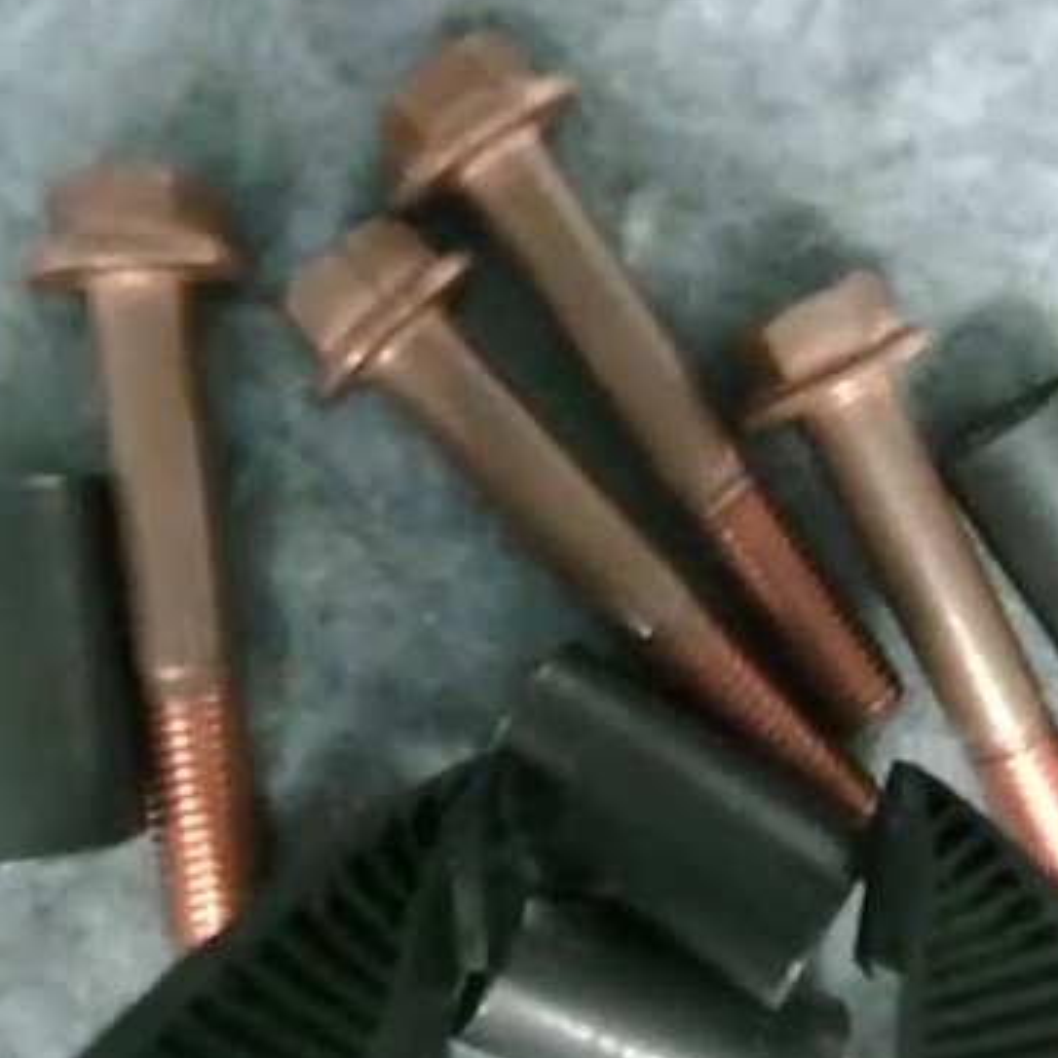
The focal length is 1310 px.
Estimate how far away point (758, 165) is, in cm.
12.1
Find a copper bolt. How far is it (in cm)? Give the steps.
Pixel: (135, 238)
Edge pixels: (112, 167), (256, 839)
Size in pixels = sqrt((256 - 112)^2 + (839 - 167)^2) = 687 px
Real size ≈ 5.9 cm
Distance = focal length * real size / size in pixels = 1310 * 5.9 / 687 = 11.3 cm
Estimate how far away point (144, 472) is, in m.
0.11
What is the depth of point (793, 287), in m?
0.12
